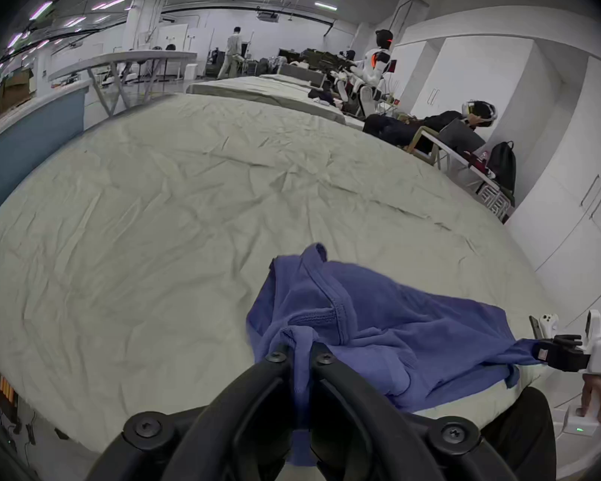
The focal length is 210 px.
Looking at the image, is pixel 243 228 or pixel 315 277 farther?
pixel 243 228

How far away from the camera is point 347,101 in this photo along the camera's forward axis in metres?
3.776

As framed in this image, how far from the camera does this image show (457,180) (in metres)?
1.106

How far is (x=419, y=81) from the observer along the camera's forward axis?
2.702 m

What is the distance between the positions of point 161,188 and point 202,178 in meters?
0.071

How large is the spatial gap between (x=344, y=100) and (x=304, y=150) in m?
4.395

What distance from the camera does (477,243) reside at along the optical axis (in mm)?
508

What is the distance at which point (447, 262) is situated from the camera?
1.219 ft

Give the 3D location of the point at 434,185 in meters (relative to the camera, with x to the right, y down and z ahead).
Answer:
(0.549, -0.232, 0.743)

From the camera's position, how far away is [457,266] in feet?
1.225

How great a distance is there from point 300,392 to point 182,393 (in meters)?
0.121

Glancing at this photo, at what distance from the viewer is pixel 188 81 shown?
407.1cm

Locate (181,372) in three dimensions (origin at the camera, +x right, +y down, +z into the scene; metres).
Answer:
(-0.100, 0.109, 0.137)

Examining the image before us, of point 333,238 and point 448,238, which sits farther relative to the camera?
point 448,238

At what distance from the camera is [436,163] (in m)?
1.475

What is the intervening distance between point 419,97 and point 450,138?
7.498 ft

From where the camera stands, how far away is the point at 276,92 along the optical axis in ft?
4.277

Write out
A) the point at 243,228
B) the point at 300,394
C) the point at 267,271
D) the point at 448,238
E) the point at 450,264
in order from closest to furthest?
the point at 300,394 → the point at 267,271 → the point at 243,228 → the point at 450,264 → the point at 448,238

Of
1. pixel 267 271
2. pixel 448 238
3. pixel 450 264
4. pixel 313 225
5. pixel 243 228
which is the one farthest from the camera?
pixel 448 238

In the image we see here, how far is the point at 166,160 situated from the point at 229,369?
1.217 feet

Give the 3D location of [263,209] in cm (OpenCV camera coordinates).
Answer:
(-5.5, -4.7, 31.2)

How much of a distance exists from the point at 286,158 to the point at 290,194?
14.9cm

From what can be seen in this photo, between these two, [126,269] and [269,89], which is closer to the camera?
[126,269]
